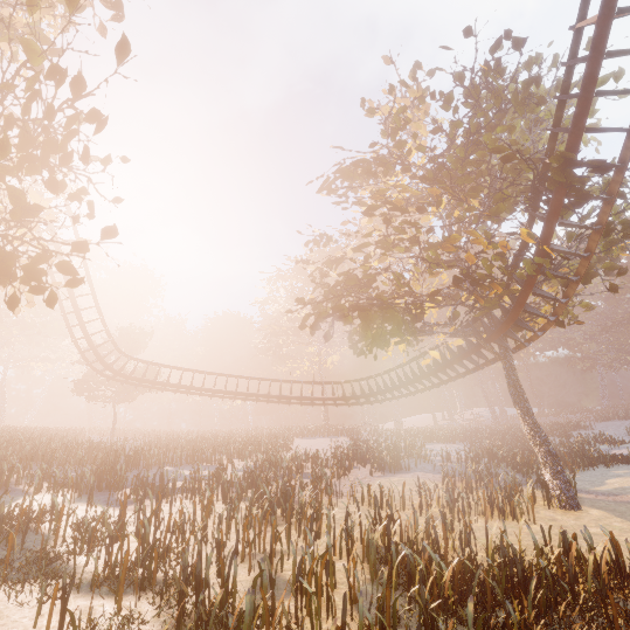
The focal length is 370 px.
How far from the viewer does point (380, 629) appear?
237 inches

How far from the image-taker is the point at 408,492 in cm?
1676

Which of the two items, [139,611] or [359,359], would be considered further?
[359,359]

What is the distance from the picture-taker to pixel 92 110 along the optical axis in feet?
19.2

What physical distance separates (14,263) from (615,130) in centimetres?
1498

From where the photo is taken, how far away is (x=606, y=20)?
9762 millimetres

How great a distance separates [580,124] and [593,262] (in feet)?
19.3

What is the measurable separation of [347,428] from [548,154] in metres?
37.2

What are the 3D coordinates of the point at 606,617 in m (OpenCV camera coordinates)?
(5.06, 5.27, 6.73)

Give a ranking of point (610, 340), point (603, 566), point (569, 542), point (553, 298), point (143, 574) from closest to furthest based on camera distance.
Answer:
point (143, 574) < point (603, 566) < point (569, 542) < point (553, 298) < point (610, 340)

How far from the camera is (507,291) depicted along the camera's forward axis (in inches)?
537

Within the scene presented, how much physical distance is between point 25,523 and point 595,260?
21870 mm

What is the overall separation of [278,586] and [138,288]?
7180 cm

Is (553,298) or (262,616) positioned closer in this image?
(262,616)

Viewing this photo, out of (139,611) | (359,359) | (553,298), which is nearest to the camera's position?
(139,611)

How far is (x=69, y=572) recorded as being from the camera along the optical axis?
26.8ft

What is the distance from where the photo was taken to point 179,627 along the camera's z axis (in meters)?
6.08

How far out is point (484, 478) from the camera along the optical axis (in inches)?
614

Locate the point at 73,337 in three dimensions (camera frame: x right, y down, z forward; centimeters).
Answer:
(-1626, 147, 2448)

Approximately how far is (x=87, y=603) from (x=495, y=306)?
52.7 ft

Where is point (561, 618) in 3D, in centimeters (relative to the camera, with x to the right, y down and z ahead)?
(454, 561, 710)

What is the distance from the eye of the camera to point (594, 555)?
328 inches
